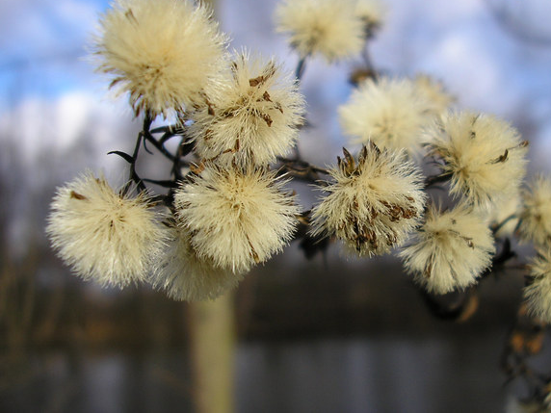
Q: Not the length, the width: how wide is the seed puff at (x=236, y=216)? Report lengths in inches.
A: 0.6 in
Q: Please report the distance between the lens and the seed puff at (x=236, y=216). Report lengths in inches.
A: 2.9 in
Q: please estimate depth for the white fluffy seed head at (x=160, y=45)
Report lengths in inches.
A: 2.8 in
Q: If you stretched a string from the white fluffy seed head at (x=160, y=45) straight to the seed puff at (x=236, y=216), how long would it be? Report lengths in inches.
A: 0.8 in
